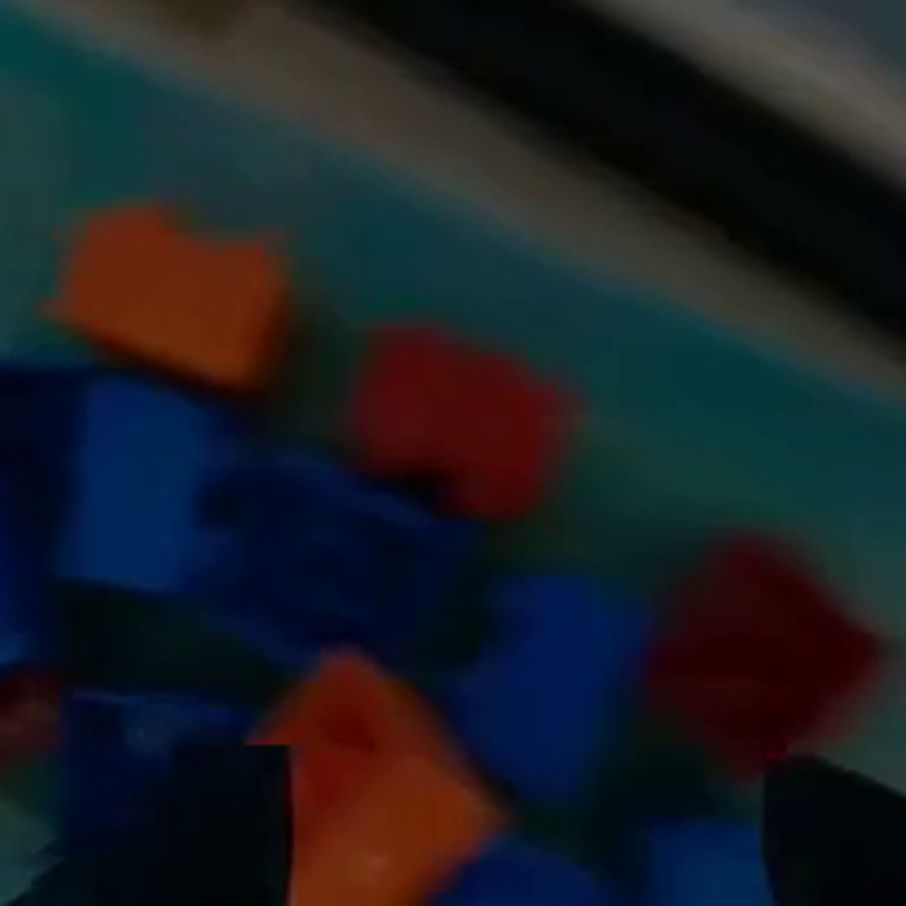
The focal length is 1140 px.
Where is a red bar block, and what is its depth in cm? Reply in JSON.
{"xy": [459, 418], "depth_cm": 17.6}
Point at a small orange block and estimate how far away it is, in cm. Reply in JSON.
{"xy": [169, 295], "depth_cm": 17.7}
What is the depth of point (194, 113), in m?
0.209
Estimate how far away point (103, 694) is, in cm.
18.8
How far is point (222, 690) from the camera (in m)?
0.193
